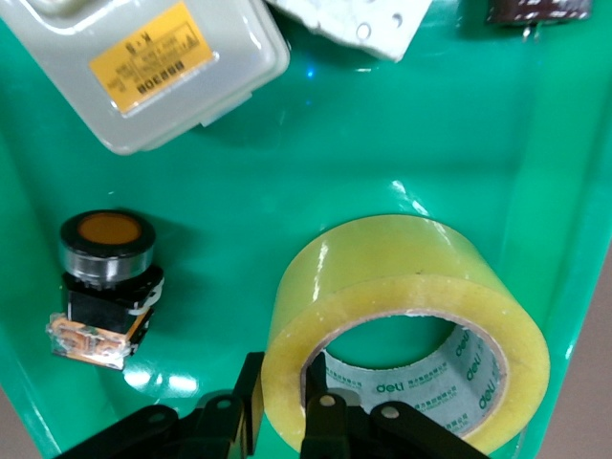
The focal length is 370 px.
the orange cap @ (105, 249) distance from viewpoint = 143 millimeters
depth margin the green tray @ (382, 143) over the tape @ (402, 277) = 30 millimeters
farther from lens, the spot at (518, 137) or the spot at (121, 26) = The spot at (518, 137)
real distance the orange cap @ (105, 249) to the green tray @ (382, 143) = 117 millimeters
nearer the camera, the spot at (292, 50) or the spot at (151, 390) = The spot at (292, 50)
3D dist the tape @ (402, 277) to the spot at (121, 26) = 104 millimeters
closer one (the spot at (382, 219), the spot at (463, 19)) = The spot at (463, 19)
